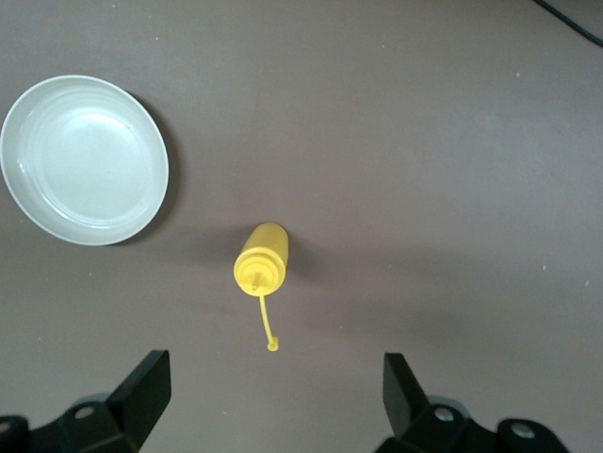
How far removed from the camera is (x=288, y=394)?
52.0 centimetres

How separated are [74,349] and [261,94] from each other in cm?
43.2

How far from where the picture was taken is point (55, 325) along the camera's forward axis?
0.50 metres

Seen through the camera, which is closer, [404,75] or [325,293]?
[404,75]

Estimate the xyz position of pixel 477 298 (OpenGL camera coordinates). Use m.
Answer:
(0.234, -0.095, -0.489)

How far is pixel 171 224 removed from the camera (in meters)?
0.47

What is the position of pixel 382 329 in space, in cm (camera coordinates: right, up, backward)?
(10.7, -13.9, -49.8)

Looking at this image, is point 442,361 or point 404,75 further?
point 442,361

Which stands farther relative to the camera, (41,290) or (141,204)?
(41,290)

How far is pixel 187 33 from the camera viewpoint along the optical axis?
1.390ft

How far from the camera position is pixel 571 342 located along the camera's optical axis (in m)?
0.50

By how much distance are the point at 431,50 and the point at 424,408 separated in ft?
1.41

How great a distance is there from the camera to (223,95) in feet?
1.44

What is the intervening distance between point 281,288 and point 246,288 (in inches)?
6.15

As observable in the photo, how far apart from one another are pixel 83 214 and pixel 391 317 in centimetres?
42.3

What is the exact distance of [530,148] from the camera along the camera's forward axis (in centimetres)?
45.0

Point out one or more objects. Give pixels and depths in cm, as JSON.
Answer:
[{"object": "upright yellow squeeze bottle", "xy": [261, 260], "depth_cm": 33.7}, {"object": "beige plate", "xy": [83, 159], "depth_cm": 44.7}]

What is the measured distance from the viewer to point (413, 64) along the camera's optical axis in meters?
0.43
